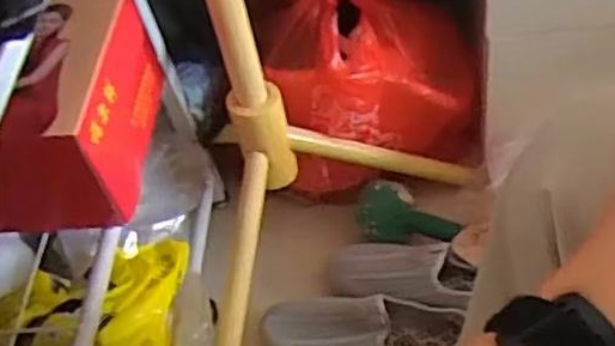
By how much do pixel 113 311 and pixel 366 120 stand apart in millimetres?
332

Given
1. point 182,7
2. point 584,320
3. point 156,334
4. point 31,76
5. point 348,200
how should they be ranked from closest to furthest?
1. point 584,320
2. point 31,76
3. point 156,334
4. point 182,7
5. point 348,200

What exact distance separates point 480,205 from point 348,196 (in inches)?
6.77

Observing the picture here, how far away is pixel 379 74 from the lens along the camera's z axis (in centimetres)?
81.9

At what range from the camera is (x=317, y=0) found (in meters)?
0.846

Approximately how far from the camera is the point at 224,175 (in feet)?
3.252

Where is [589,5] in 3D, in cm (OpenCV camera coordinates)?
(28.5, -17.0, 75.9)

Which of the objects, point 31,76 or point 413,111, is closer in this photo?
point 31,76

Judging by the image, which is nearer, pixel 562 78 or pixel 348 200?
pixel 562 78

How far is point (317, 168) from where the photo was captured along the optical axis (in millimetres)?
919

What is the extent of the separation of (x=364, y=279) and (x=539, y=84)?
289mm

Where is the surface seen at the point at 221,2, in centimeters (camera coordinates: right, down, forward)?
(-7.6, -15.4, 71.5)

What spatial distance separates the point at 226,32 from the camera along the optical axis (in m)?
0.735

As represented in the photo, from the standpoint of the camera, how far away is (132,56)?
2.406 ft

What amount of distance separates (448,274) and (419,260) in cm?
4.1

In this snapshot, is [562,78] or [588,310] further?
[562,78]

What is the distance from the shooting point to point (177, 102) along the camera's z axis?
2.888 ft

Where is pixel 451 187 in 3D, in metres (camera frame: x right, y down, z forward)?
(0.181, 0.018, 0.951)

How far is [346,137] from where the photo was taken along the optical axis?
2.901ft

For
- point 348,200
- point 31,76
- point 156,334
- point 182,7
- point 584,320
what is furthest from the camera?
point 348,200

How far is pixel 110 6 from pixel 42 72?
0.099 m

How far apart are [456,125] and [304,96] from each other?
0.194 metres

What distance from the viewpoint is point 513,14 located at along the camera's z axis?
78.1 centimetres
